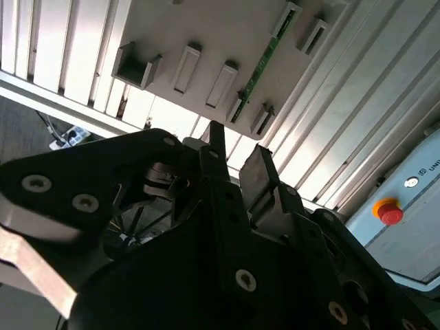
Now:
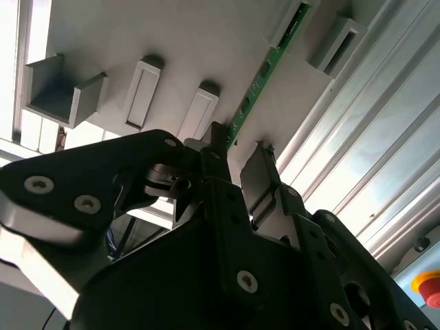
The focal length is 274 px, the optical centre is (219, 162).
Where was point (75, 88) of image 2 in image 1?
[148, 62]
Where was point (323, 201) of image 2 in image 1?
[309, 150]
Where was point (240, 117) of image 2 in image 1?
[251, 84]
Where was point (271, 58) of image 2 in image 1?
[272, 44]
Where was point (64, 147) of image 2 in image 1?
[124, 111]
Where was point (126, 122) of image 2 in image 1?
[174, 88]
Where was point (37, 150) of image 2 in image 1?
[104, 112]
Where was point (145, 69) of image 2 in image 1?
[189, 52]
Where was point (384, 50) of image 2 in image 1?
[346, 39]
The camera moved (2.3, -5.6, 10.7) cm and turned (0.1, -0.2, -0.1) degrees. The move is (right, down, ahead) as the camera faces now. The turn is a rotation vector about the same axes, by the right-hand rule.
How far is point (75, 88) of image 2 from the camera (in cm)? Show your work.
Match in image 1: (148, 62)
Lens distortion: small
Corrected for the turn = (148, 62) rotated by (-0.1, 0.2, 0.1) degrees = (149, 63)
Disparity in x = 149 - 75 = 74 px
Pixels from centre = 149 - 219 = -70 px
Depth = (focal length * move right - pixels from centre * move ahead) / disparity = (274 * 2.3 - (-70) * 10.7) / 74 = (630.2 - (-749)) / 74 = 1379.2 / 74 = 18.6 cm
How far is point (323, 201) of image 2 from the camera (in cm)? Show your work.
Match in image 1: (309, 150)
Lens distortion: small
Corrected for the turn = (309, 150) rotated by (-0.1, 0.2, 0.1) degrees = (310, 151)
Disparity in y = 151 - 201 = -50 px
Pixels from centre = 151 - 162 = -11 px
Depth = (focal length * move down - pixels from centre * move ahead) / disparity = (274 * (-5.6) - (-11) * 10.7) / (-50) = (-1534.4 - (-117.7)) / (-50) = -1416.7 / (-50) = 28.3 cm
